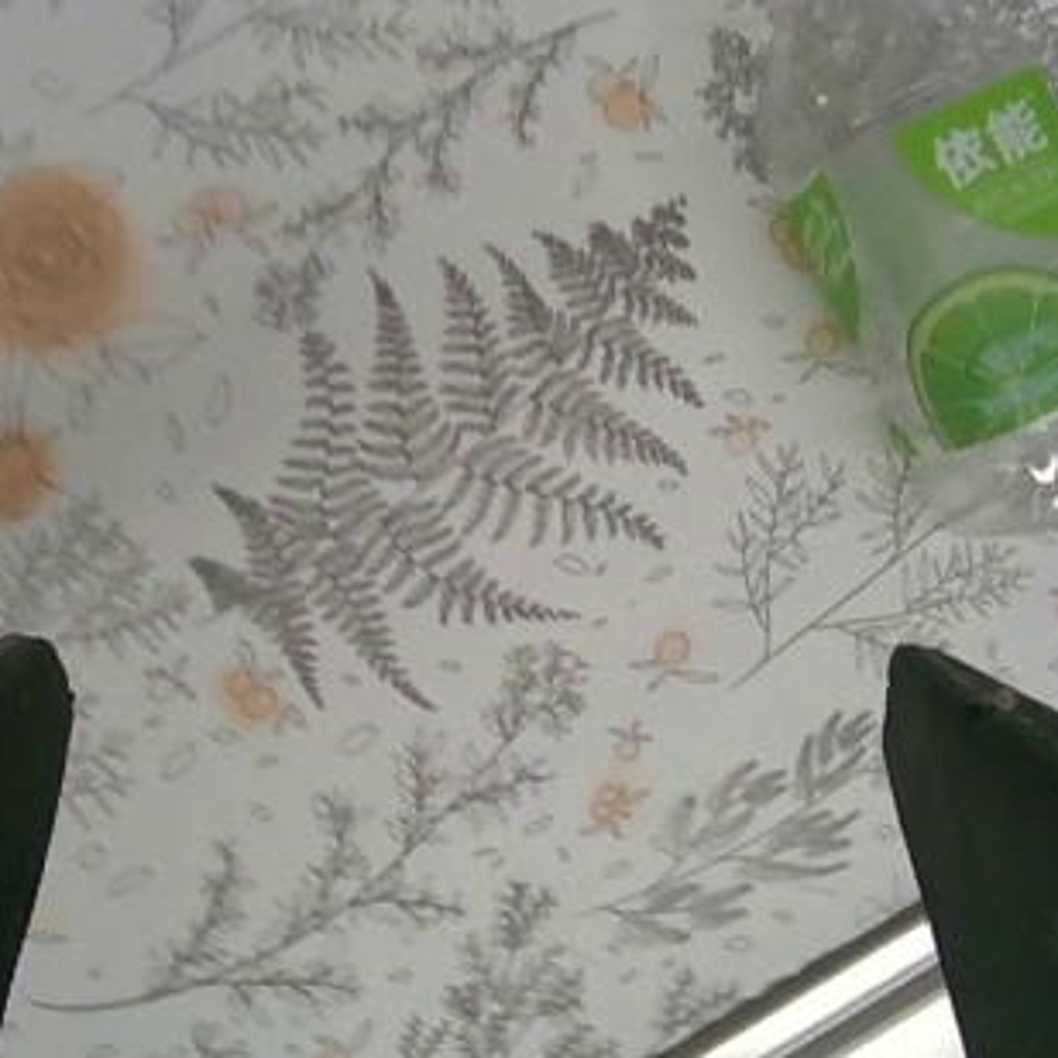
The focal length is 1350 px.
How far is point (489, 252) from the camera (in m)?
0.347
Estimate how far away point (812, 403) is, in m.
0.351
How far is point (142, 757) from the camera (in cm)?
33.8
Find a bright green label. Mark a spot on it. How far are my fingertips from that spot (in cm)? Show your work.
Where the fingertips would meet: at (468, 667), depth ≈ 14.9 cm
Bright green label: at (994, 152), depth ≈ 29.7 cm
Ahead = object depth - fingertip depth = 29.7 - 14.9 = 14.8 cm
Right of the fingertips ≈ 11.8 cm
Down from the fingertips ≈ -9.5 cm
Total distance = √(ahead² + right² + down²) = √(14.8² + 11.8² + (-9.5)²) = 21.2 cm
